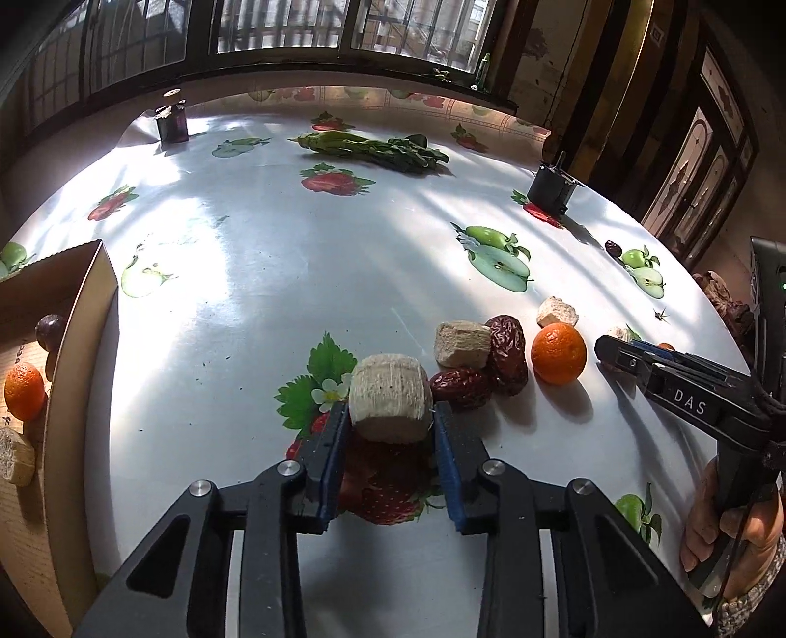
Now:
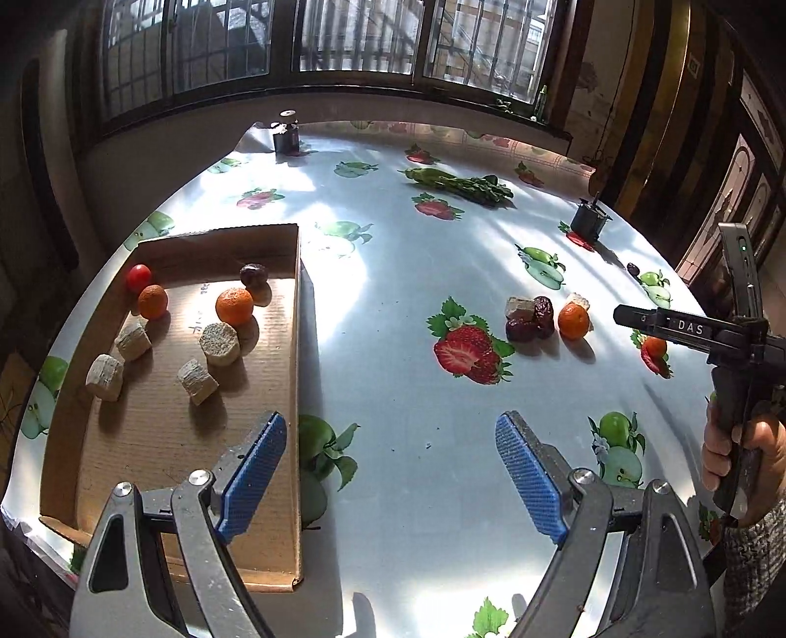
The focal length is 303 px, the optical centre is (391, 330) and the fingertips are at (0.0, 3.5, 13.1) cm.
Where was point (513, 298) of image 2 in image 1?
[447, 328]
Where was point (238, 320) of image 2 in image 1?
[29, 413]
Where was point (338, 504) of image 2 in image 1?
out of view
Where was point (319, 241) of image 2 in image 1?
[148, 257]
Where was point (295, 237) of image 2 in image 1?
[87, 266]
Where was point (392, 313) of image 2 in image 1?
[218, 383]
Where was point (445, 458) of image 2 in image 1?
out of view
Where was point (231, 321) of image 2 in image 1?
[22, 415]
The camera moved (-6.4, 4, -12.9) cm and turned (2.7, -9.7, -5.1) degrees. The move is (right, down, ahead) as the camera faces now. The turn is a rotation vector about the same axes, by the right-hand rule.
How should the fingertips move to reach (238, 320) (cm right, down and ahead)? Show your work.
In image 1: (29, 413)
Lens distortion: too large to triangulate
Depth by eye ≈ 22.1 cm
Right of the camera ≈ -12.3 cm
Down from the camera ≈ -0.8 cm
From the fingertips = (right, down, depth) − fingertips = (-12.3, -0.8, 22.1) − (0.0, 3.5, 13.1) = (-12.3, -4.3, 9.0) cm
Is that point where the fingertips would close? no
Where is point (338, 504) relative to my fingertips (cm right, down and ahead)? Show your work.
In image 1: out of view, so can't triangulate
Depth by eye ≈ 15.8 cm
Right of the camera ≈ -3.2 cm
Down from the camera ≈ 10.4 cm
From the fingertips = (right, down, depth) − fingertips = (-3.2, 10.4, 15.8) − (0.0, 3.5, 13.1) = (-3.2, 6.9, 2.7) cm
Is that point where the fingertips would close? no
